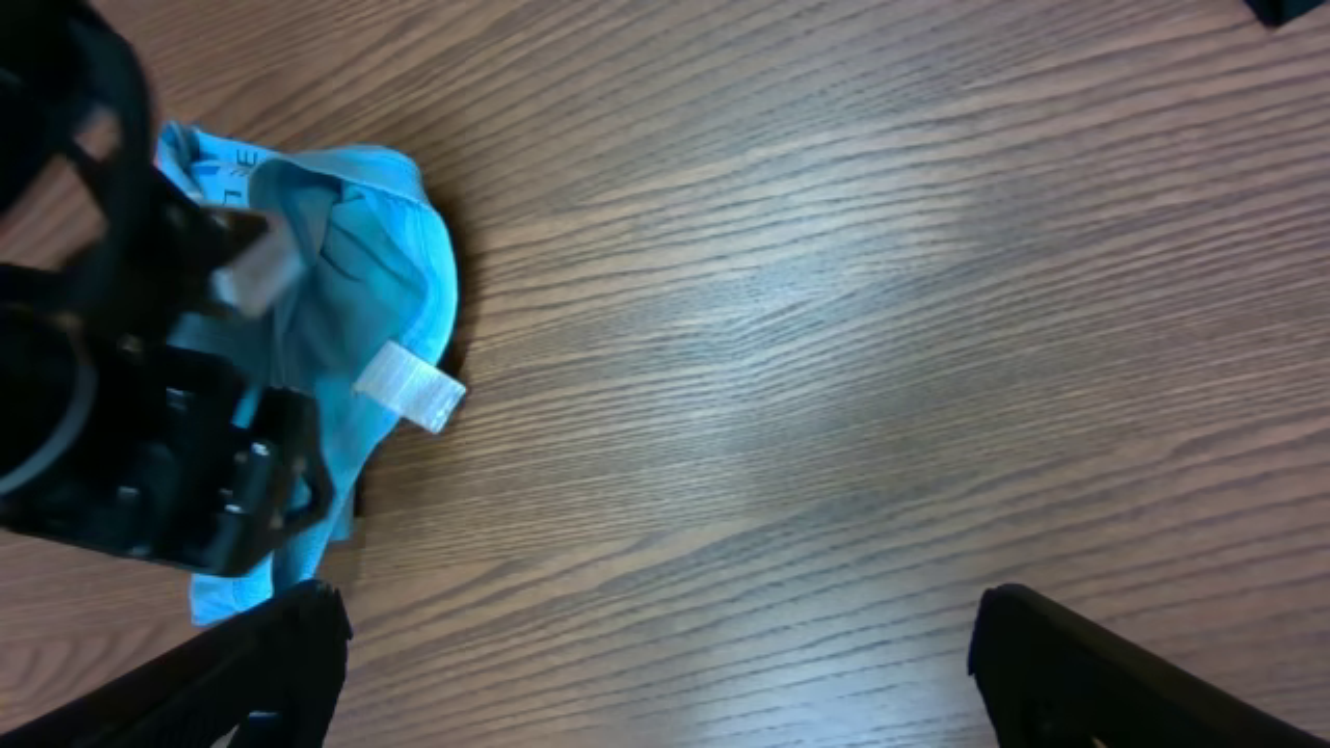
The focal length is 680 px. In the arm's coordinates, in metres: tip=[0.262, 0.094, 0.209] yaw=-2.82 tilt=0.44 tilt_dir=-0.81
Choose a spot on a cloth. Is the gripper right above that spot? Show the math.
Cloth: at (370, 298)
Where the gripper would land: (754, 433)
Offset right in the picture ~ -0.197 m
Offset up in the picture ~ 0.064 m
Picture right, in the arm's axes = (cos(yaw), sin(yaw)) = (cos(-2.82), sin(-2.82)) = (-0.949, -0.316)
Picture up, in the arm's axes = (-sin(yaw), cos(yaw)) = (0.316, -0.949)
Move = offset right * picture right + offset up * picture up = -0.197 * (-0.949, -0.316) + 0.064 * (0.316, -0.949) = (0.207, 0.002) m
Target = tip + move = (0.262, 0.094) + (0.207, 0.002) = (0.469, 0.096) m
Length of the move = sqrt(0.207**2 + 0.002**2) = 0.207 m
Lined up (within 0.02 m)? 0.207 >= 0.02, so no
